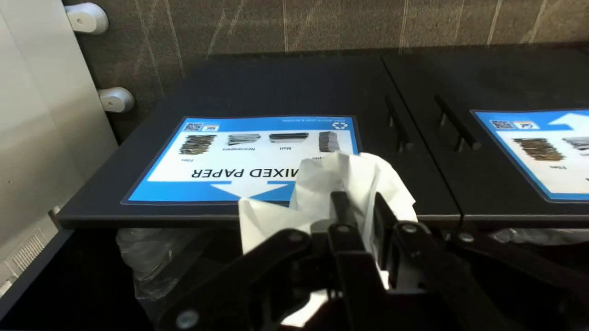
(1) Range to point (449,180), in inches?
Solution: about 15.9 in
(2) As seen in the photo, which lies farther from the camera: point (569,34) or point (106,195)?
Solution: point (569,34)
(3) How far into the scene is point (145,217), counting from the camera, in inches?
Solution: about 14.9 in
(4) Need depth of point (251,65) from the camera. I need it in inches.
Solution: about 31.9 in
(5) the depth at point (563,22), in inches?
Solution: about 32.8 in
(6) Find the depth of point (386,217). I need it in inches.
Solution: about 5.5 in
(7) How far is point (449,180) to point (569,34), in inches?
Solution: about 29.8 in
